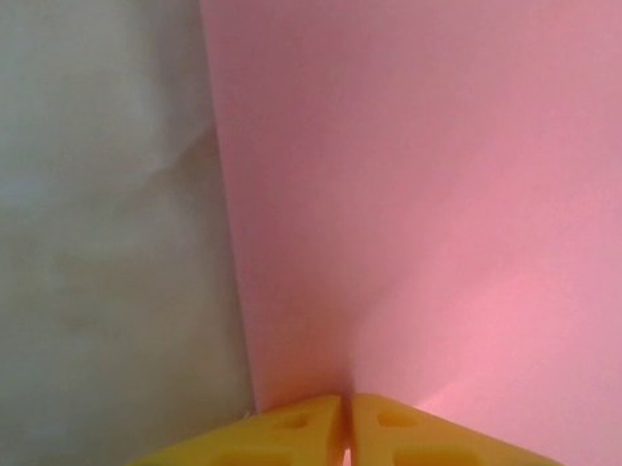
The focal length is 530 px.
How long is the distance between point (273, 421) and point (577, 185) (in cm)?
6.9

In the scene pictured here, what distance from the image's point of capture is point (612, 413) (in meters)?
0.126

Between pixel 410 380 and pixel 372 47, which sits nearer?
pixel 372 47

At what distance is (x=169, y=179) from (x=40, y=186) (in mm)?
15

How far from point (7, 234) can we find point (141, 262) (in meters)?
0.016

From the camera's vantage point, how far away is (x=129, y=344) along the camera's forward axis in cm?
7.4

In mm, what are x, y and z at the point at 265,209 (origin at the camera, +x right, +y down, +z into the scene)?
(-6, -3, 74)

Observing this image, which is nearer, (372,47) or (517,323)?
(372,47)

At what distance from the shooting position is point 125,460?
0.080 metres

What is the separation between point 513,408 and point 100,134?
96 millimetres

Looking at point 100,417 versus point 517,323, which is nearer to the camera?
point 100,417

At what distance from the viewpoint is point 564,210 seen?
9.7 centimetres

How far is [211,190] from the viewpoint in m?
0.070

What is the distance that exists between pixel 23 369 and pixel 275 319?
0.112ft

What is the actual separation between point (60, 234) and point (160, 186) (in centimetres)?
1.3

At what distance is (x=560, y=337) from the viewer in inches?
4.27

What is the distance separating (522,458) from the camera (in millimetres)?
66

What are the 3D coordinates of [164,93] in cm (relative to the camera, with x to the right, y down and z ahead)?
(-1.8, -1.7, 6.4)

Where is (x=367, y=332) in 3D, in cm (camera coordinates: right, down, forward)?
(1.0, 1.7, 8.8)

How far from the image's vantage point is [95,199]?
6.6cm

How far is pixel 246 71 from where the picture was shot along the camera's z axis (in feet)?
0.220
